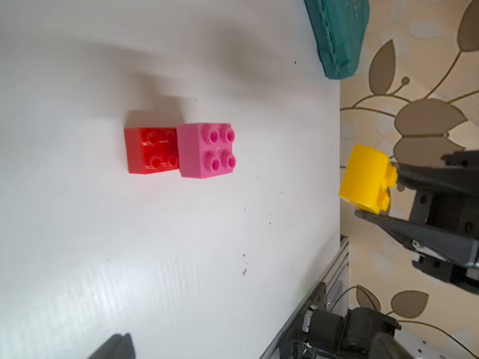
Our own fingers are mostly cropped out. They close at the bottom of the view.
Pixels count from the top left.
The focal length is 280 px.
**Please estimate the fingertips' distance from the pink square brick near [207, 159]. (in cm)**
10.6 cm

